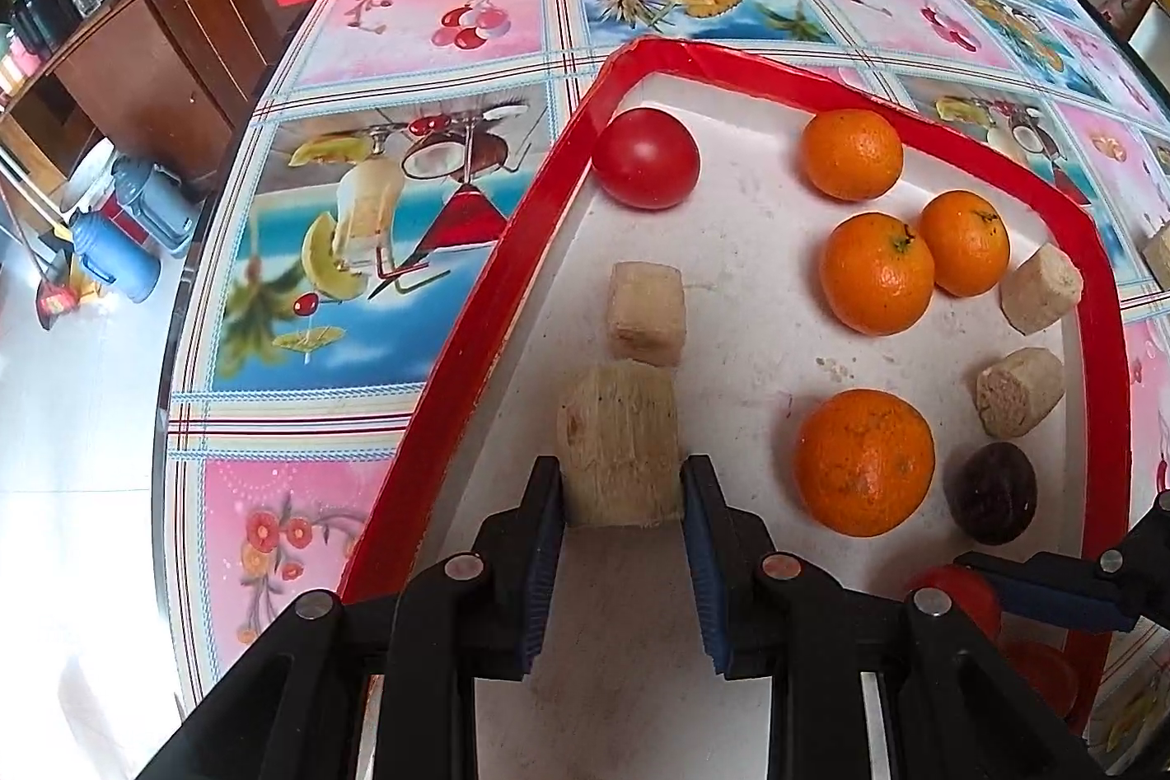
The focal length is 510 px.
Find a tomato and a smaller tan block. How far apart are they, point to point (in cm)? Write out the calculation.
Tomato: at (646, 156), depth ~ 14.0 cm
Smaller tan block: at (646, 310), depth ~ 12.1 cm
Gap in the image plane ~ 4.6 cm
Depth gap = 14.0 - 12.1 = 1.9 cm
Straight-line distance = sqrt(gap in the image plane**2 + depth gap**2) = sqrt(4.6**2 + 1.9**2) = 5.0 cm
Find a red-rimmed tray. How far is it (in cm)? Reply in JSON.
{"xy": [514, 259], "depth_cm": 12.7}
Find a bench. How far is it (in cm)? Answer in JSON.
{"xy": [382, 210], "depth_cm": 16.3}
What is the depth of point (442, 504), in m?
0.12
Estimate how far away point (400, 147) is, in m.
0.17
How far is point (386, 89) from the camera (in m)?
0.19
